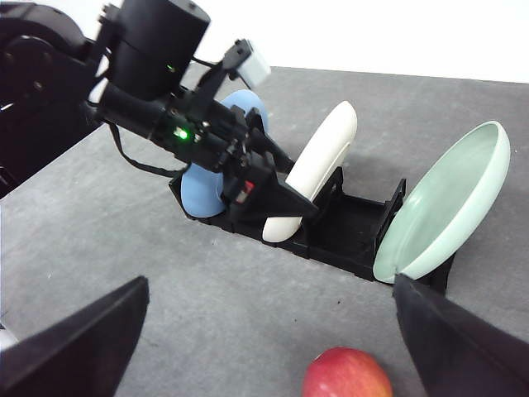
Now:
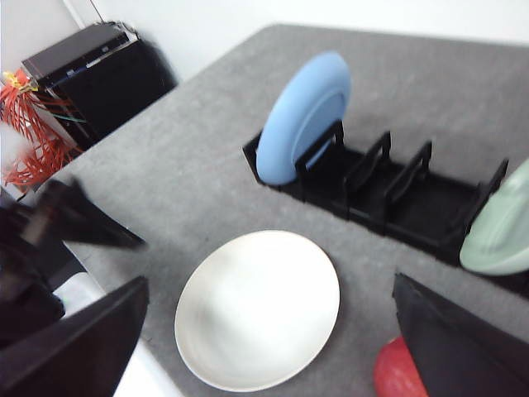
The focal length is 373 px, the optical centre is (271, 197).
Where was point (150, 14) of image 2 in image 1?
hidden
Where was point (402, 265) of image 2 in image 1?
[326, 283]
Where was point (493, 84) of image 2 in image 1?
[393, 113]
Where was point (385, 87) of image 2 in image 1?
[302, 119]
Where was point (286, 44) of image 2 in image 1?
hidden
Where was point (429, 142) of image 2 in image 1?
[339, 168]
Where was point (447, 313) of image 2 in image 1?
on the gripper
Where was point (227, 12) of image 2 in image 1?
hidden
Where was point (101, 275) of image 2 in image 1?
[22, 330]
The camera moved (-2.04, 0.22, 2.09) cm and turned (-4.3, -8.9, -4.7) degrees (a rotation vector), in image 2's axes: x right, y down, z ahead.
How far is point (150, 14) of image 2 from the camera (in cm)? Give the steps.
Match in image 1: hidden, so can't triangulate
Depth by eye ≈ 148.1 cm
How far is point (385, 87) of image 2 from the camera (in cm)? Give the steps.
Match in image 1: (302, 119)
Lens distortion: small
With the camera's turn undone = (302, 119) rotated by (4.3, 8.9, 4.7) degrees = (371, 92)
Shift in x = 371 − 385 = -14 px
Pixels from centre = 371 − 271 = 100 px
Depth = (focal length × move right − pixels from centre × move ahead) ÷ shift = (373 × (-2.04) − 100 × 2.09) ÷ (-14) = (-760.92 − 209) ÷ (-14) = -969.92 ÷ (-14) = 69.3 cm
